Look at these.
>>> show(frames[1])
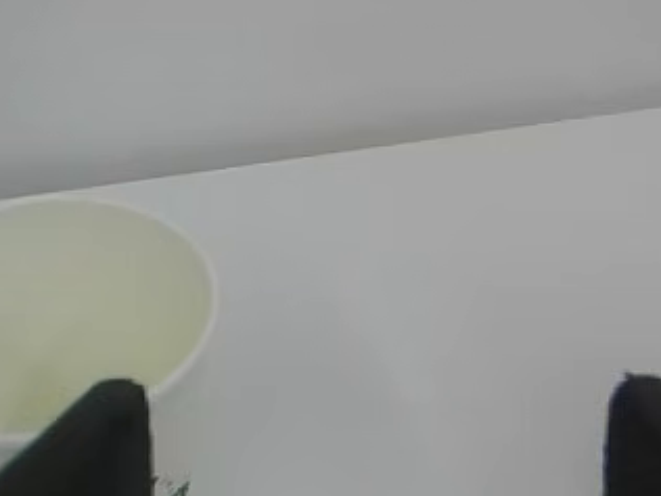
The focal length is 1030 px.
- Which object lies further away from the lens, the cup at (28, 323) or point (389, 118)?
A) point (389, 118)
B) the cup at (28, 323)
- A)
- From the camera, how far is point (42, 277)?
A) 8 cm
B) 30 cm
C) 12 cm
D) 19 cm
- B)
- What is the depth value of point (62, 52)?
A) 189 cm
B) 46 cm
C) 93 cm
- B)
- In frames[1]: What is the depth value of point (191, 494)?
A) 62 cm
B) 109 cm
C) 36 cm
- C)
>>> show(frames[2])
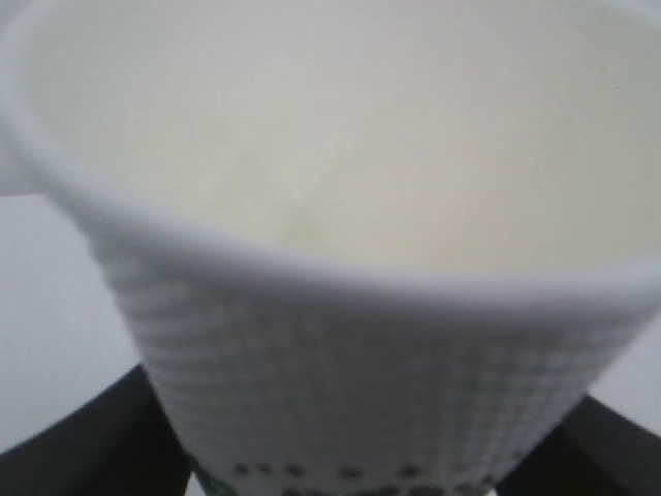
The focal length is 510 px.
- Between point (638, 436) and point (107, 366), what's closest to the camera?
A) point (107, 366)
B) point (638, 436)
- B)
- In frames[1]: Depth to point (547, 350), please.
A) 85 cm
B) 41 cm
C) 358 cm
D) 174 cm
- B)
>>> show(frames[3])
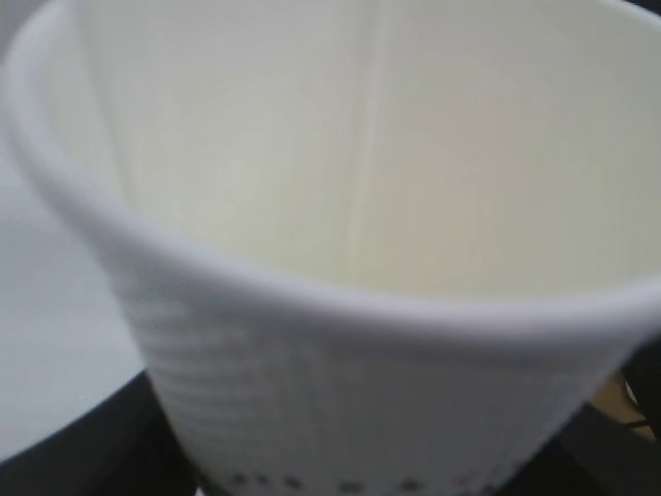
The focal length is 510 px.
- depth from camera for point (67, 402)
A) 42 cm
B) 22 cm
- B)
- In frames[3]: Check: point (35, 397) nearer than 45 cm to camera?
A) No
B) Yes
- B)
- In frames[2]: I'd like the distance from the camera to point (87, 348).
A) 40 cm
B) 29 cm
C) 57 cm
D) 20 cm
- D)
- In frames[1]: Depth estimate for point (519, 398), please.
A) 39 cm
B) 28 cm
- A)
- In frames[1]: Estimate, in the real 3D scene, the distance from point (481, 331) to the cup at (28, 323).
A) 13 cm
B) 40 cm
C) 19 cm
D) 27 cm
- C)
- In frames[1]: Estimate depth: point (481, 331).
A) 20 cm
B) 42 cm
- B)
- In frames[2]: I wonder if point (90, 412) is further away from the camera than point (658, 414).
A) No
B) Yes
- A)
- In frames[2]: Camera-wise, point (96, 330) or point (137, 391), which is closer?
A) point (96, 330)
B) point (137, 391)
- B)
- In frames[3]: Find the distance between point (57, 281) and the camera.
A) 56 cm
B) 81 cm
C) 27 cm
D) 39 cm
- C)
